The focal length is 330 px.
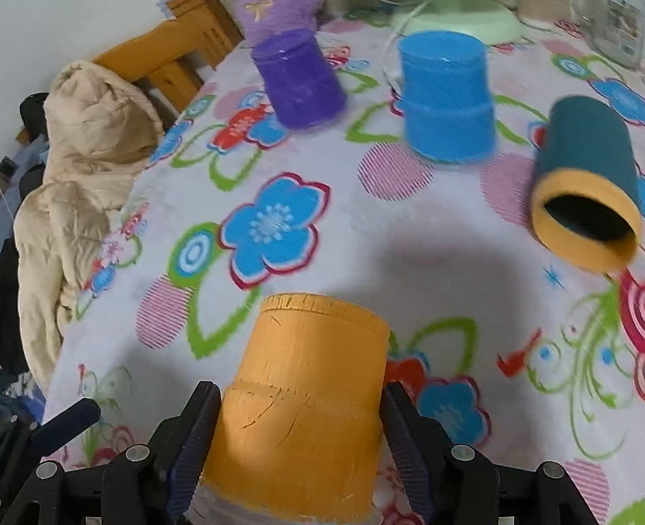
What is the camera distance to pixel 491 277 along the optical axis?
16.2cm

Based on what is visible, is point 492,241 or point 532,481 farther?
point 492,241

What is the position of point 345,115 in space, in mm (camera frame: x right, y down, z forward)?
(21, -129, 266)

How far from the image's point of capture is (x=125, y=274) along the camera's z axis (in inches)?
10.35

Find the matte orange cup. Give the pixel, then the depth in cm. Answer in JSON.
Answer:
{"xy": [302, 409], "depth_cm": 8.7}

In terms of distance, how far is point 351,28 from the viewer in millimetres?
372

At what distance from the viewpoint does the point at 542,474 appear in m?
0.057

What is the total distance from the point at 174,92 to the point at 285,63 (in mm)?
535

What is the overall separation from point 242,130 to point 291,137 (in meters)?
0.068

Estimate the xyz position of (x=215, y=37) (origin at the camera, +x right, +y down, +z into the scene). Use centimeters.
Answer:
(-17.5, -40.5, 45.5)

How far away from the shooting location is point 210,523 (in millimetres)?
131

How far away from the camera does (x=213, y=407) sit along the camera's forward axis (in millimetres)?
95

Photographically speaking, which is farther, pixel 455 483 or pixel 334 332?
pixel 334 332

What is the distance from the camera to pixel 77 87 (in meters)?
0.473

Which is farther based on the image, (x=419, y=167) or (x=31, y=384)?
(x=31, y=384)

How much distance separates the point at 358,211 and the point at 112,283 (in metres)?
0.235

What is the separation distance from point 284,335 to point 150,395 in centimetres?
15.7

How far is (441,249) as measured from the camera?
0.179m
